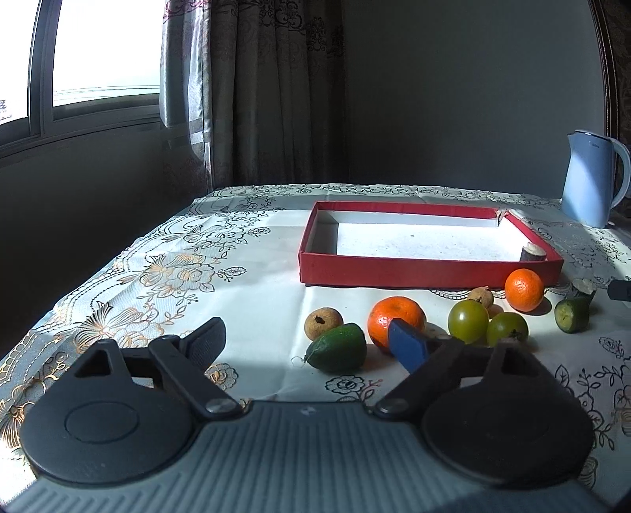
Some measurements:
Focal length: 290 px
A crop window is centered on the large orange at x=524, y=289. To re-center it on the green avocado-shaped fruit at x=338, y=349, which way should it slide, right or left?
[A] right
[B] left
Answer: B
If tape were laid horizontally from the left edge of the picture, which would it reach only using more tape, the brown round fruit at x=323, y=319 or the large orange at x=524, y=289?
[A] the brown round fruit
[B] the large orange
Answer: B
